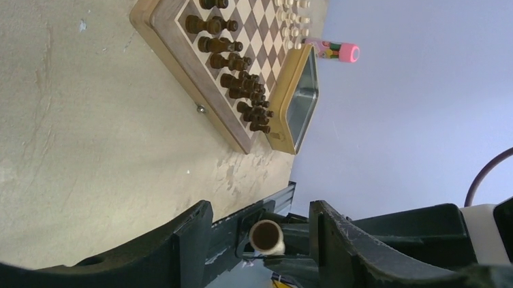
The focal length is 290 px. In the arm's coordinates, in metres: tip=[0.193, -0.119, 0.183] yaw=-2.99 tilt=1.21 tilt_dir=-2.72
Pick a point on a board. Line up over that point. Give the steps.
Board: pixel (163, 7)
Going straight down, the gripper lands at: (28, 140)
Gap right in the image ≈ 0.125 m
Gap up in the image ≈ 0.072 m
Image right, in the arm's axes = (cos(yaw), sin(yaw)) = (cos(-2.99), sin(-2.99)) = (-0.989, -0.151)
Image up, in the arm's axes = (-sin(yaw), cos(yaw)) = (0.151, -0.989)
Move = gap right * image right + gap up * image up = 0.125 * (-0.989, -0.151) + 0.072 * (0.151, -0.989) = (-0.113, -0.090) m
Target = tip + move = (0.193, -0.119) + (-0.113, -0.090) = (0.080, -0.209) m
Length of the move = sqrt((-0.113)^2 + (-0.090)^2) = 0.144 m
Lined up to begin with (within 0.02 m)? 0.144 >= 0.02, so no
